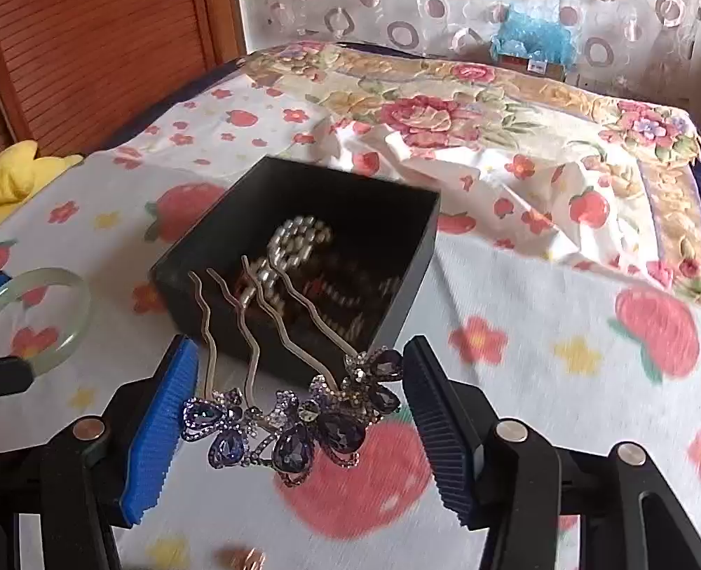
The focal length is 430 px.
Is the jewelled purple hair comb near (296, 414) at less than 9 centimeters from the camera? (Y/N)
N
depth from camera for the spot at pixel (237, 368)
23.8 centimeters
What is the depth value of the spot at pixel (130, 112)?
96.1 centimeters
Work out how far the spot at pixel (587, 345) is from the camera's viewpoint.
24.0 centimeters
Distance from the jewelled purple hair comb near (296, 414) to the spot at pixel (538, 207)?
73.6 centimeters
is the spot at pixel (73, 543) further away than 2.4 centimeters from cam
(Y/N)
Y
